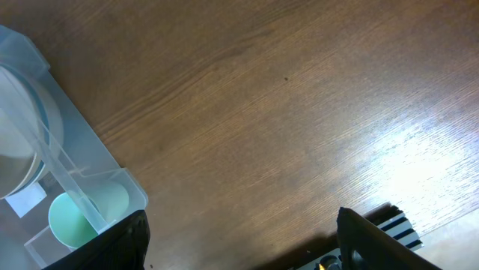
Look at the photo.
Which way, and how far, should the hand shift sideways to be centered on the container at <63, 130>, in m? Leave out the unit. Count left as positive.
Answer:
0.292
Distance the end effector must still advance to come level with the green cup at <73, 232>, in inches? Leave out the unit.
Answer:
7.0
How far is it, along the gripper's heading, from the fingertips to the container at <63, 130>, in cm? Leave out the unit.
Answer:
29.5
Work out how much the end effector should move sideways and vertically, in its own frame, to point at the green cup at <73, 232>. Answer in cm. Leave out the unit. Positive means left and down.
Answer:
[23.2, 19.6]
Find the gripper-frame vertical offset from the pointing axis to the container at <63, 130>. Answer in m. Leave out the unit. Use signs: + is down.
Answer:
0.090
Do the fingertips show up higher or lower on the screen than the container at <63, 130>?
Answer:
lower
